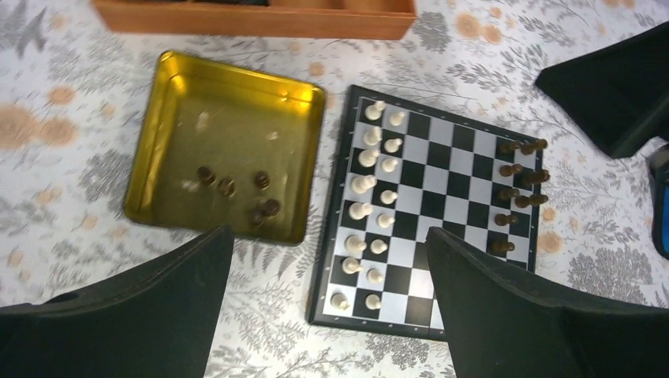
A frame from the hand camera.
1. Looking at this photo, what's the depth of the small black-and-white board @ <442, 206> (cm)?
About 41.4 cm
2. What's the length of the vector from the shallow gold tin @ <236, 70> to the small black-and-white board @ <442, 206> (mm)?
About 281 mm
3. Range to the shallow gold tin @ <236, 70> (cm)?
About 34.7 cm
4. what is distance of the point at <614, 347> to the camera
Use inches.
About 2.0 in
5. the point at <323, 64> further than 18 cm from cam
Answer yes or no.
Yes
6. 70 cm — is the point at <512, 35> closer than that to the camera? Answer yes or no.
Yes
